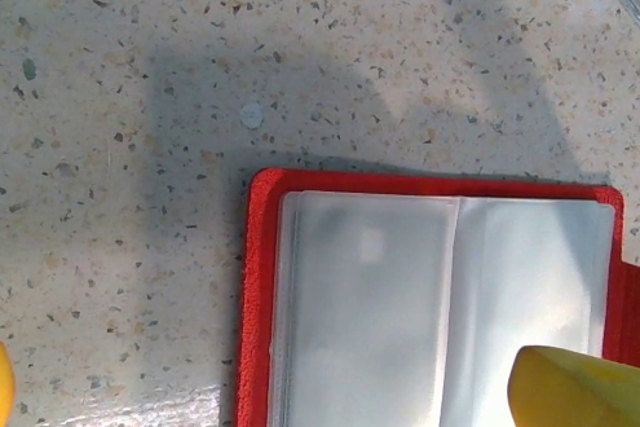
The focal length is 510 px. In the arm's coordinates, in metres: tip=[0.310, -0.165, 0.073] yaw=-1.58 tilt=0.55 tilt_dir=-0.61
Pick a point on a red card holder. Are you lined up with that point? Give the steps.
Red card holder: pixel (635, 304)
Spot straight below the gripper: (192, 296)
Gap right in the picture ~ 0.172 m
Gap up in the picture ~ -0.012 m
Picture right, in the arm's axes = (cos(yaw), sin(yaw)) = (cos(-1.58), sin(-1.58)) = (-0.009, -1.000)
Picture up, in the arm's axes = (-sin(yaw), cos(yaw)) = (1.000, -0.009)
Move = gap right * picture right + gap up * picture up = 0.172 * (-0.009, -1.000) + (-0.012) * (1.000, -0.009) = (-0.014, -0.172) m
Target = tip + move = (0.310, -0.165) + (-0.014, -0.172) = (0.296, -0.337) m
Distance to move = sqrt((-0.014)**2 + (-0.172)**2) = 0.173 m
Lined up (within 0.02 m)? 0.173 >= 0.02, so no
